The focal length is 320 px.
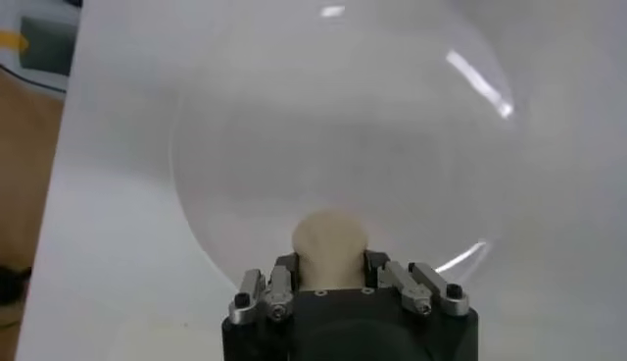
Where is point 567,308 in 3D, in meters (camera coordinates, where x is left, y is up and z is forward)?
(-0.260, -0.125, 0.330)

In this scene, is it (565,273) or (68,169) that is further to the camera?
(565,273)

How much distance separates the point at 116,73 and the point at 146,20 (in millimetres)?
57

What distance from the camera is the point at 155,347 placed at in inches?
11.63

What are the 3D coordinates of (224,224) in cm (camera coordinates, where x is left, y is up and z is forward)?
(8.5, -3.4, 29.8)

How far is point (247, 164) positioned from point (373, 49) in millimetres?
163

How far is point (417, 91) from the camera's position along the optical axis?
0.315m

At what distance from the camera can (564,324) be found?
0.329 metres

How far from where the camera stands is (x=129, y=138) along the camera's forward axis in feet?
0.962

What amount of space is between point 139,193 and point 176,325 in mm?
126

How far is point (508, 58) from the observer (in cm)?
32.8

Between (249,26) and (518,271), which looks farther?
(518,271)

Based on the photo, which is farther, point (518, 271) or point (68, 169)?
point (518, 271)

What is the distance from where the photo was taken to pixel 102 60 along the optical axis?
0.292 meters

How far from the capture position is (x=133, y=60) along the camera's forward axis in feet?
0.968

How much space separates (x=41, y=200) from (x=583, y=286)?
51.35 inches

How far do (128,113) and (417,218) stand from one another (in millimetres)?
289

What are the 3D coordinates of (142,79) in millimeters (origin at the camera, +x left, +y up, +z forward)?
(160, 98, 295)

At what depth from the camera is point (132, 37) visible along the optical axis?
295 millimetres

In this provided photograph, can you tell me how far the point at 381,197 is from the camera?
313 mm

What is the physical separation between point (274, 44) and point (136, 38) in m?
0.128
